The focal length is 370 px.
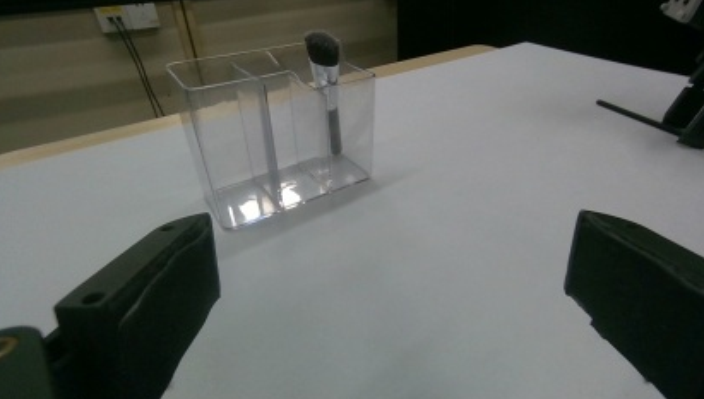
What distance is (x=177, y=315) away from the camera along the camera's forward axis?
0.241 ft

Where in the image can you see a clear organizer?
[274,136]

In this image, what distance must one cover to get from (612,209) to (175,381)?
30.4cm

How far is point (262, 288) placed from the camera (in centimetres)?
21.6

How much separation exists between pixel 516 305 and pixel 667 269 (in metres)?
0.153

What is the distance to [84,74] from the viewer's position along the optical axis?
1.165 metres

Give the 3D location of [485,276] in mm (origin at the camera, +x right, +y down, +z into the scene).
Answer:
(80, 46, 221)

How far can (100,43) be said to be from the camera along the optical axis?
1.158 meters

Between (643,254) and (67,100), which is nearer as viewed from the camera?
(643,254)

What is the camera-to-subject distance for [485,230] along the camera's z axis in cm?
25.6

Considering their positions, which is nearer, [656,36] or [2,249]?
[2,249]

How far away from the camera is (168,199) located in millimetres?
291

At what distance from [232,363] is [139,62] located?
1366mm

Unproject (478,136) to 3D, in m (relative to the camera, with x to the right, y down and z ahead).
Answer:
(0.127, -0.064, 0.372)

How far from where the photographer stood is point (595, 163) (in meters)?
0.328

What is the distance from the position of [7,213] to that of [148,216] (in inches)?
4.27

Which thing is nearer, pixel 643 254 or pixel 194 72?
pixel 643 254

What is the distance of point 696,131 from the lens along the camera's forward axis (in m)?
0.337
